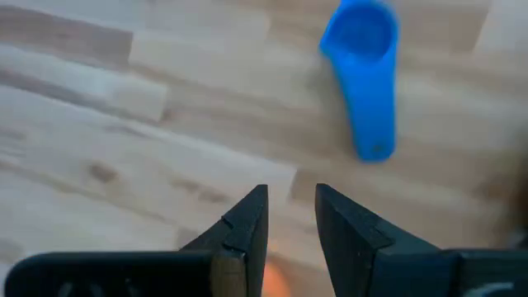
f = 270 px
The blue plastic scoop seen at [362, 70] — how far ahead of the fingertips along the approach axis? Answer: 126 mm along the approach axis.
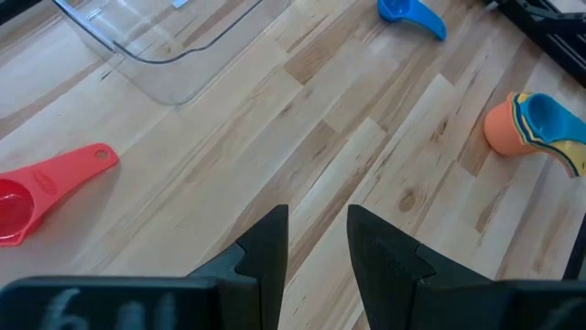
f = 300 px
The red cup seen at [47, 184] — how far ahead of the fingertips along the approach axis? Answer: 146 mm along the approach axis.
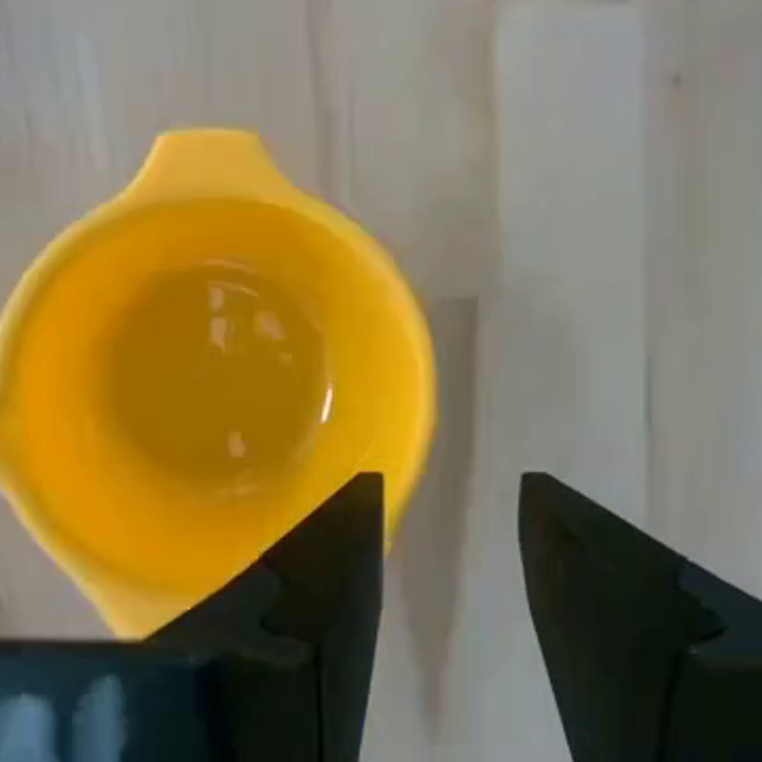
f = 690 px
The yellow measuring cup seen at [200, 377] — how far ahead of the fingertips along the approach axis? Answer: 37 mm along the approach axis.
